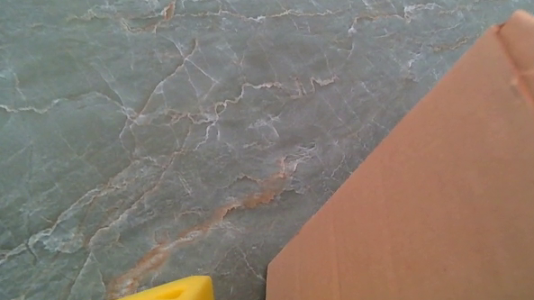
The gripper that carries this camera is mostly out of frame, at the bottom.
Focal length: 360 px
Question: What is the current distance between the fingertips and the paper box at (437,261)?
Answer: 5.0 centimeters

